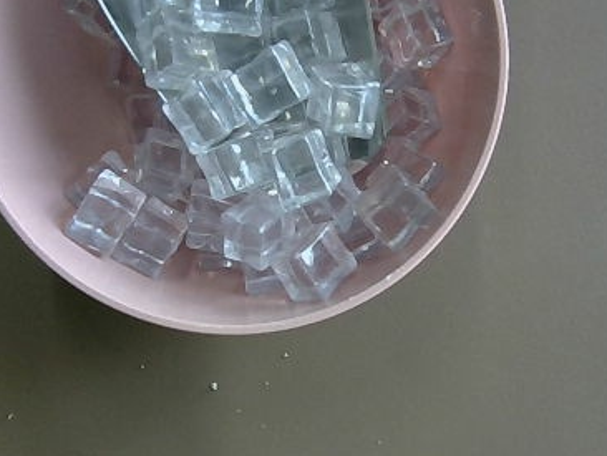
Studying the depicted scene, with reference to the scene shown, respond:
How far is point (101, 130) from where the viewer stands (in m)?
0.355

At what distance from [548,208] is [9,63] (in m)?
0.249

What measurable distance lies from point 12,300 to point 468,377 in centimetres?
22.4

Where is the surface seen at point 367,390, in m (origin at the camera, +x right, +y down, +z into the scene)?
(0.031, 0.079, 0.369)

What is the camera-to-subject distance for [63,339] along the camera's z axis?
0.375 meters

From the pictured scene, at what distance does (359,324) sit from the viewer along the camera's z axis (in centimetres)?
37.1

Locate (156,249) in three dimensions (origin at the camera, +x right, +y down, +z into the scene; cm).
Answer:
(-6.0, 0.9, 31.5)

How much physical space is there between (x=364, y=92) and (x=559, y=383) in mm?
183

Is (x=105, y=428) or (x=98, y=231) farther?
(x=105, y=428)

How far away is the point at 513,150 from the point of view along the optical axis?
0.373 metres

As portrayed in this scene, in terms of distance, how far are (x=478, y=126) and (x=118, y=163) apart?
0.501ft

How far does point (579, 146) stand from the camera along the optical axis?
0.372 metres

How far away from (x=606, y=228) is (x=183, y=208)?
204 mm

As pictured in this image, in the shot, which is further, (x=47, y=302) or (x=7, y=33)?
(x=47, y=302)

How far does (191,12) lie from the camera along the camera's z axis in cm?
29.0

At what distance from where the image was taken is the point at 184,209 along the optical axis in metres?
0.326

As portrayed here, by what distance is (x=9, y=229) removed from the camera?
0.379 m

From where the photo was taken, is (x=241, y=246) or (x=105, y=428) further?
(x=105, y=428)

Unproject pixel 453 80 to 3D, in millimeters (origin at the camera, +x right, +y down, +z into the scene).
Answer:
(63, -62, 323)

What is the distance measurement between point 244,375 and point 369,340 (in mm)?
63

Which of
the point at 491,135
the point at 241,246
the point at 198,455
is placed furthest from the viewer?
the point at 198,455

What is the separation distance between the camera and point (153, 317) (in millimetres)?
275

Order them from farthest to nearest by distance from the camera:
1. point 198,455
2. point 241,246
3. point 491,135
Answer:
point 198,455, point 241,246, point 491,135
